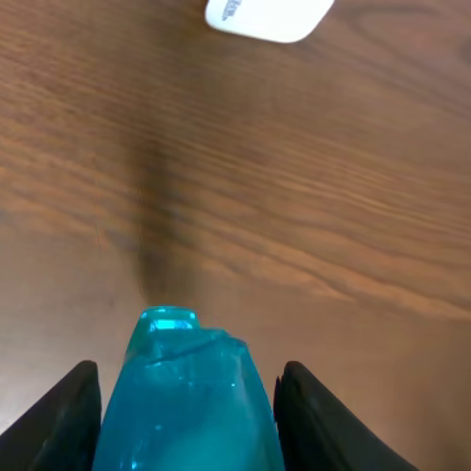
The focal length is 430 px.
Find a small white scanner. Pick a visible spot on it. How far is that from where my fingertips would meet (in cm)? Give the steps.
Where the fingertips would meet: pixel (178, 386), depth ≈ 9.5 cm
Small white scanner: pixel (274, 20), depth ≈ 31.8 cm
Forward = object depth - fingertip depth = 31.8 - 9.5 = 22.3 cm
Right of the fingertips ≈ 7.0 cm
Down from the fingertips ≈ -19.7 cm
Distance = √(forward² + right² + down²) = √(22.3² + 7.0² + (-19.7)²) = 30.6 cm
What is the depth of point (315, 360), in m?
0.329
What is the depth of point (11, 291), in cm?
27.7
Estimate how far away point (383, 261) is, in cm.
35.3
